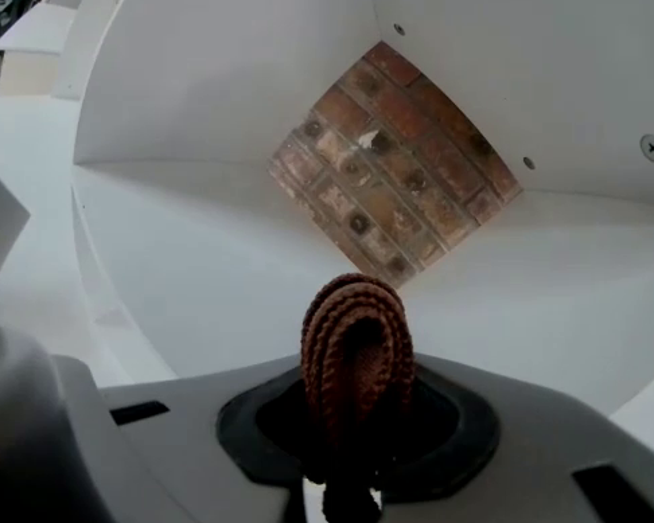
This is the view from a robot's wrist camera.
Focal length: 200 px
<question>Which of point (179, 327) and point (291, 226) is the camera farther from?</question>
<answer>point (291, 226)</answer>
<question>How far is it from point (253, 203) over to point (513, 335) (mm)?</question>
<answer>246 mm</answer>
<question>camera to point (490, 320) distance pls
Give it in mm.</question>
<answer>100 mm</answer>
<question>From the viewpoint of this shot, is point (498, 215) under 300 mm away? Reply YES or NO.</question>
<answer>YES</answer>
